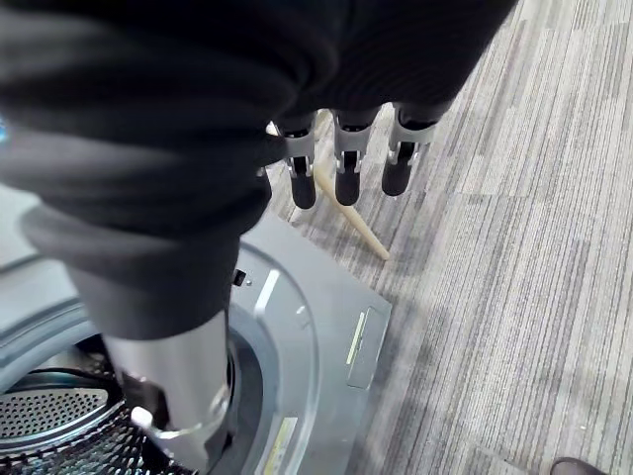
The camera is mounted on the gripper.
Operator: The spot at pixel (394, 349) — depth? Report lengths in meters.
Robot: Roughly 0.665m from the viewpoint.
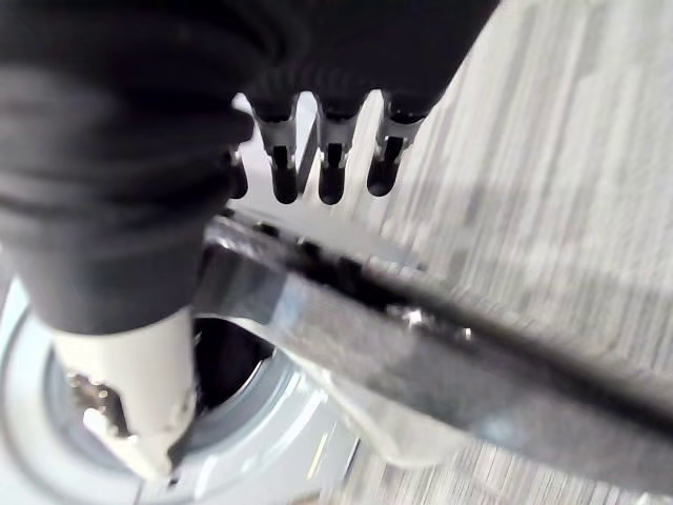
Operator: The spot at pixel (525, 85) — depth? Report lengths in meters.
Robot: Roughly 0.729m from the viewpoint.
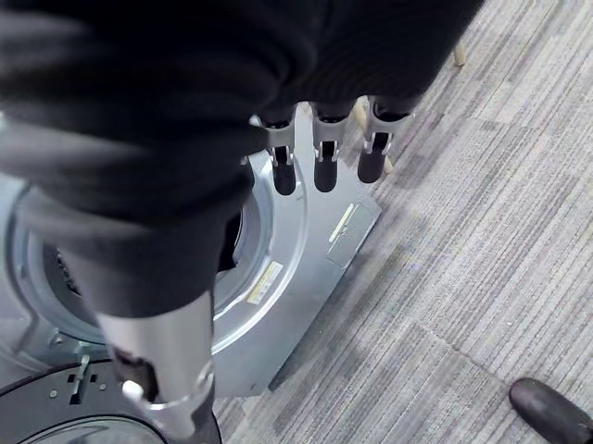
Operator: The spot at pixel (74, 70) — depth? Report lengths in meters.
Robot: Roughly 0.040m from the viewpoint.
